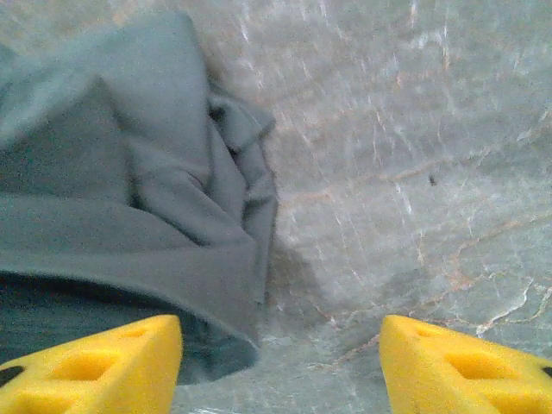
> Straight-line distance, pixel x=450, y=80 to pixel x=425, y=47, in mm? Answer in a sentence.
They're about 31 millimetres apart.
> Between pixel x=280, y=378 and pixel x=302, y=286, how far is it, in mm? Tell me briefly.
Best guess: 59 millimetres.
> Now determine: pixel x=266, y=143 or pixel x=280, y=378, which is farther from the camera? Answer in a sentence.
It would be pixel x=266, y=143.
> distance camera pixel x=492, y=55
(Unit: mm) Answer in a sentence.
Pixel x=492, y=55 sits about 216 millimetres away.
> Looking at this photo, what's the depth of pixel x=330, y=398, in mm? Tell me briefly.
201 millimetres from the camera.
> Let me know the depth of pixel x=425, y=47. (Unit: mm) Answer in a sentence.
I'd say 232 millimetres.
